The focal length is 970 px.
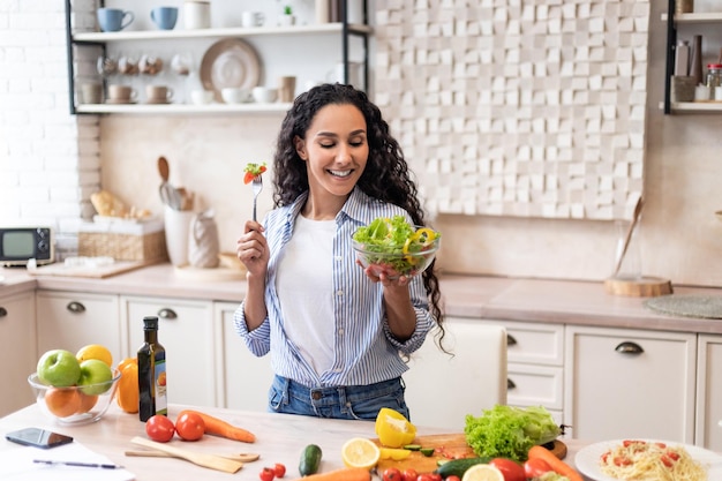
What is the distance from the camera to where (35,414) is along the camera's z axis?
89.3 inches

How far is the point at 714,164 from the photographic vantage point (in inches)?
147

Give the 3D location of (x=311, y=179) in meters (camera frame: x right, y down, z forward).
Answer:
(-0.12, -0.15, 2.36)

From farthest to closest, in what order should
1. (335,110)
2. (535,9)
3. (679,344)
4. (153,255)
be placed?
1. (153,255)
2. (535,9)
3. (679,344)
4. (335,110)

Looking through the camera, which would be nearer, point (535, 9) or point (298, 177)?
point (298, 177)

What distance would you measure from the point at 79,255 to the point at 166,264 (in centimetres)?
41

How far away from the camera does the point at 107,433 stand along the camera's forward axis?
2.14m

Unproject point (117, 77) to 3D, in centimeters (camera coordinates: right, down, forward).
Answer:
(-116, -77, 461)

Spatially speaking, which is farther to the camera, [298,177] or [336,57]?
[336,57]

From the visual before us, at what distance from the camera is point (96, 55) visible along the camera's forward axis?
4.58m

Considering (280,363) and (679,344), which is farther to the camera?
(679,344)

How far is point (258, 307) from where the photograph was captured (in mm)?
2346

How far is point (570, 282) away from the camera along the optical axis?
12.9 ft

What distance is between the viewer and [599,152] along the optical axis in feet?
12.4

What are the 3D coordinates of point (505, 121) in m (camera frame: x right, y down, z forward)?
(0.58, -0.48, 3.89)

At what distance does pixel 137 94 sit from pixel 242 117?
0.55 meters

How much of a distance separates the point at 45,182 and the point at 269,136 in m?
1.11

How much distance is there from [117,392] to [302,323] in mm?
476

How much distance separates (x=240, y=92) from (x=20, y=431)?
2319mm

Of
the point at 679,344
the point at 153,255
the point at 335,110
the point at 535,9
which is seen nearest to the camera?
the point at 335,110

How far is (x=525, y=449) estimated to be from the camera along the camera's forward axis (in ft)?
6.31

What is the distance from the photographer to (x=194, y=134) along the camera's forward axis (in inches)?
177

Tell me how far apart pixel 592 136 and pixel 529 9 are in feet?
1.83
